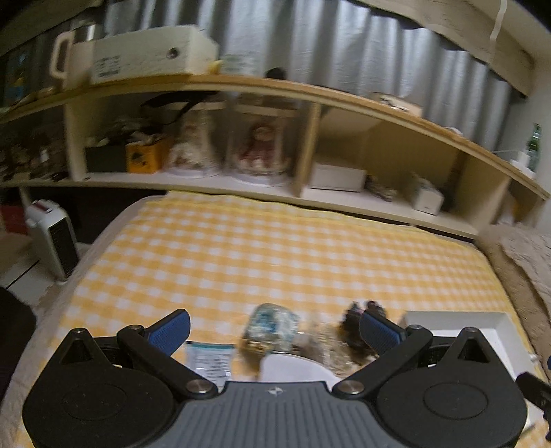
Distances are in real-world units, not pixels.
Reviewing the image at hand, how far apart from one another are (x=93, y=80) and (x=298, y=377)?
0.732m

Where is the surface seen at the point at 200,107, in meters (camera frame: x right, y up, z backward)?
(-0.192, 0.371, -0.568)

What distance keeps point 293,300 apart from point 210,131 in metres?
0.527

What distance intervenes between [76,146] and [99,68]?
0.289 meters

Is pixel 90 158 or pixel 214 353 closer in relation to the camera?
pixel 214 353

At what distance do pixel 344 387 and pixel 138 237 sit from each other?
1.629 ft

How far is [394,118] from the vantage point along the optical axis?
512 mm

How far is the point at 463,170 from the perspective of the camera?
0.803m

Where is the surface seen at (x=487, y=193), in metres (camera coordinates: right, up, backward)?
(0.768, 0.209, -0.671)

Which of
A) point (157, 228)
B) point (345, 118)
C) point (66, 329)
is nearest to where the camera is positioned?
point (66, 329)

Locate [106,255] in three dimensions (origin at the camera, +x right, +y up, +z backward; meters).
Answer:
(-0.309, -0.008, -0.400)

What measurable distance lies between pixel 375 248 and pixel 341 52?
2.192 feet

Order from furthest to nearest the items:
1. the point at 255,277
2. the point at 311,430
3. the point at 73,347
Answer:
the point at 255,277 → the point at 73,347 → the point at 311,430

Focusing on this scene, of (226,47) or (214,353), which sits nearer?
(214,353)

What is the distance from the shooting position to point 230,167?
0.700 m

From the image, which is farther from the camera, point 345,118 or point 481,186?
point 481,186

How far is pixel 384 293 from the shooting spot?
470mm

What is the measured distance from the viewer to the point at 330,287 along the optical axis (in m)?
0.462

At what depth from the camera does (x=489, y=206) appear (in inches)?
26.22

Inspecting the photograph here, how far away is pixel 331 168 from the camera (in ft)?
2.266

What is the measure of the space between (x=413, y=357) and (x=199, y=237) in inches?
18.55

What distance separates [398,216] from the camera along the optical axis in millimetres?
686

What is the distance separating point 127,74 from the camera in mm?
405
